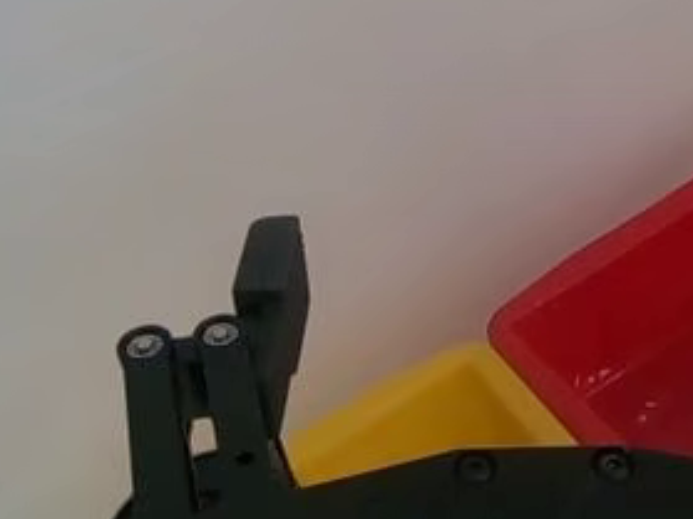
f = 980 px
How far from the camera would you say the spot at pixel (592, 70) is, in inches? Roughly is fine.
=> 17 in
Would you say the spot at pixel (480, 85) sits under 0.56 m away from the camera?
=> yep
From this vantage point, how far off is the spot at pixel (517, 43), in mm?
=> 410 mm
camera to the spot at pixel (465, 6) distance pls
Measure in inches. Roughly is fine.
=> 15 in
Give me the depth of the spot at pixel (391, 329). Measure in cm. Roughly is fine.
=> 45 cm
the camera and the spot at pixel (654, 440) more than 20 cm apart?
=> yep
